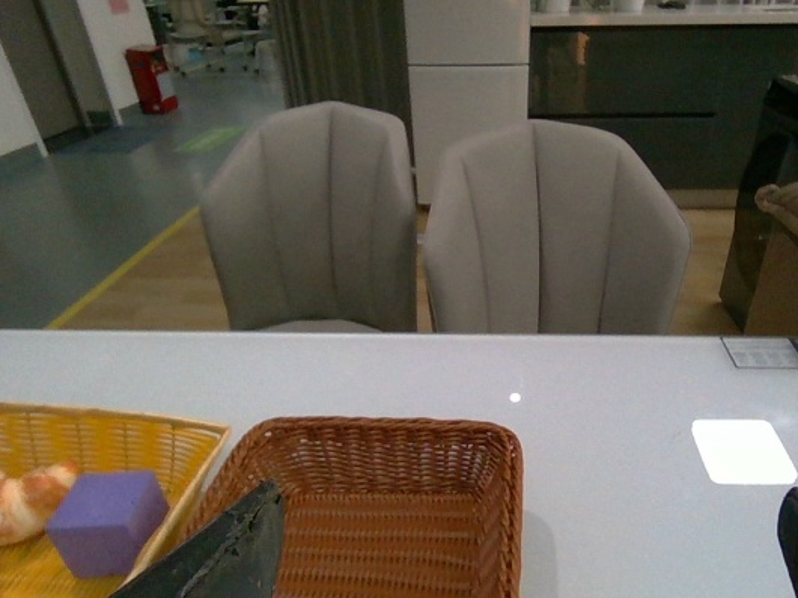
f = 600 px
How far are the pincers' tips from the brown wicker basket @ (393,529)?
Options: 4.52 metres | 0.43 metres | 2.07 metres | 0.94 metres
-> 0.43 metres
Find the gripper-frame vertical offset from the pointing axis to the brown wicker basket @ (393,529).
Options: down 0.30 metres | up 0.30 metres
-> down 0.30 metres
